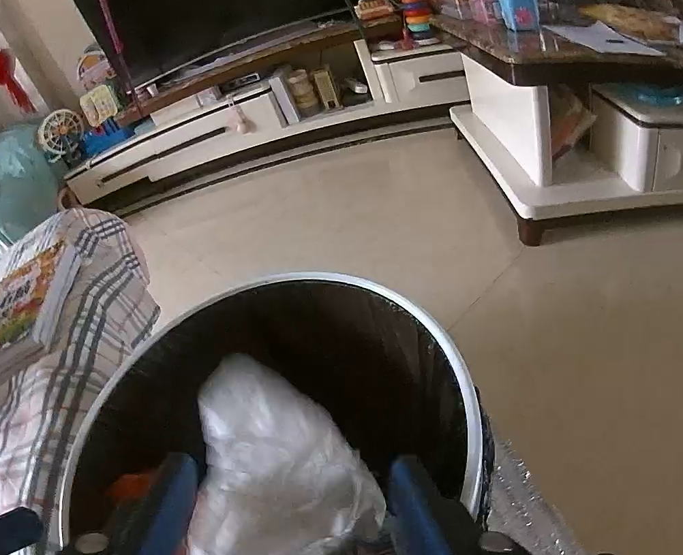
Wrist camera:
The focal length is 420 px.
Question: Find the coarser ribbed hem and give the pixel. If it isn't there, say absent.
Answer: absent

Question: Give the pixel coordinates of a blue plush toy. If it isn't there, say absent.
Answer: absent

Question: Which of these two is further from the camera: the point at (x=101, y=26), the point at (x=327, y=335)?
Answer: The point at (x=101, y=26).

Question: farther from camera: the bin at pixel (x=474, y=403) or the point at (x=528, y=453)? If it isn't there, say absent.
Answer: The point at (x=528, y=453).

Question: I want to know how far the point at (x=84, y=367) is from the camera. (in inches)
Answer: Approx. 11 inches.

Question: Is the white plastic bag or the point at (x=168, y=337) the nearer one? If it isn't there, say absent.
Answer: The white plastic bag.

